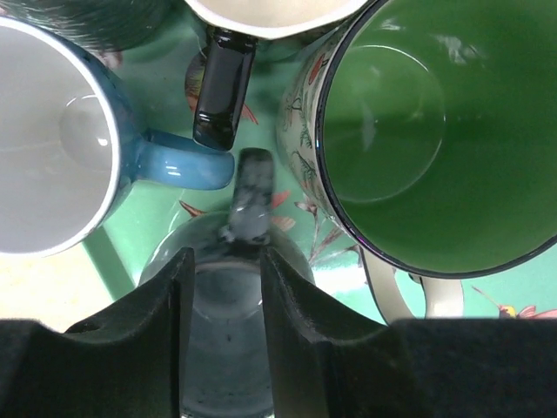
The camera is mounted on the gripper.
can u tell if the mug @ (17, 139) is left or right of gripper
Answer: left
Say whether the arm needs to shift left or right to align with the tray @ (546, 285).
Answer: right
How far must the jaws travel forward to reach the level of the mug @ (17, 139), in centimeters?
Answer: 4.7 centimeters
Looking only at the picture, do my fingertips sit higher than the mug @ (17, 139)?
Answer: no
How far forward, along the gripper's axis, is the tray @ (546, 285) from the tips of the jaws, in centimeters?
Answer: 3.9 centimeters
